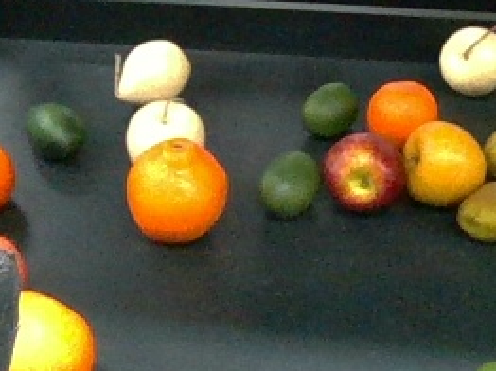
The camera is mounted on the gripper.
Placing a thin print of this photo face up on a lightbox and looking down, which side would the red apple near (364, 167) appear on: right or left?
[A] right [B] left
[A] right
For a grab at the centre of this view, which way should the robot correct to get the red apple, right or left?
[A] right [B] left
[A] right
